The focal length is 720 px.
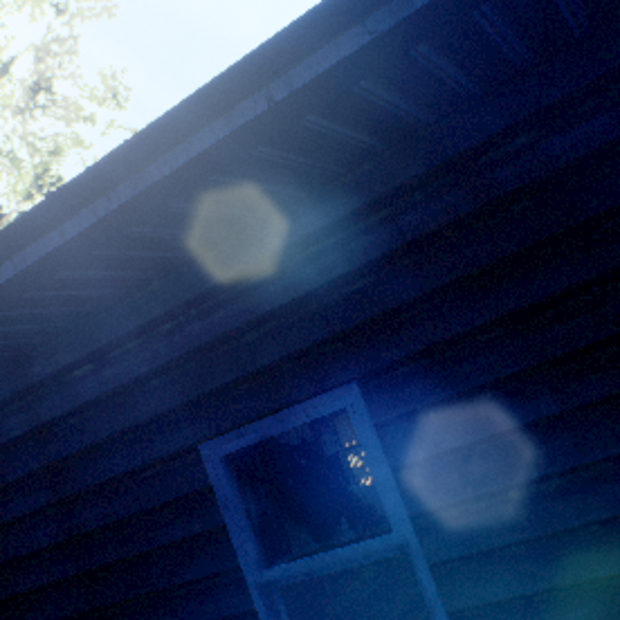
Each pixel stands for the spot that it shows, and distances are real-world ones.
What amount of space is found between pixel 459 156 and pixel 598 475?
4.86ft

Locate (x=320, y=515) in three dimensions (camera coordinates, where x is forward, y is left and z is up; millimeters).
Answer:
(15106, -234, -4391)

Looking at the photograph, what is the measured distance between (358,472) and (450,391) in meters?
22.9

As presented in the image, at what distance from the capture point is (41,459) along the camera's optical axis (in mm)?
4536

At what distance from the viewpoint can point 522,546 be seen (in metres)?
3.08

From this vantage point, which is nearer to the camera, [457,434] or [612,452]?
[612,452]

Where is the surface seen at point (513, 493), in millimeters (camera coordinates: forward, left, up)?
(3091, -894, -808)

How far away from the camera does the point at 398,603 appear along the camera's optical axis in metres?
8.88

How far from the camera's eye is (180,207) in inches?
122

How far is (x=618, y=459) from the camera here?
2.87 metres

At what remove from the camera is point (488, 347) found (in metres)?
3.12

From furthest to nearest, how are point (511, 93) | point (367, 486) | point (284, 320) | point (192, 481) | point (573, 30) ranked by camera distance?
point (367, 486), point (192, 481), point (284, 320), point (511, 93), point (573, 30)

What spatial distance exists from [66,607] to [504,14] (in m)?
4.14

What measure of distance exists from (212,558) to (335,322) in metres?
1.52

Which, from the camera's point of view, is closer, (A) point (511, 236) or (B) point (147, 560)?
(A) point (511, 236)

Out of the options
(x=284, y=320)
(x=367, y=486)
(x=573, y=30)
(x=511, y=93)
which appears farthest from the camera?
(x=367, y=486)

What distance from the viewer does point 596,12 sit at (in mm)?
2708

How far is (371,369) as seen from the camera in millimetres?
3401

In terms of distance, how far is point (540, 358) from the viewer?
9.89ft

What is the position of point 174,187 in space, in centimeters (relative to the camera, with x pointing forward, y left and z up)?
(251, 46, 41)

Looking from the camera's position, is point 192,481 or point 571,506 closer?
point 571,506

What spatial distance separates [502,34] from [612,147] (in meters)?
0.66

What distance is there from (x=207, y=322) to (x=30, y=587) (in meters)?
2.27
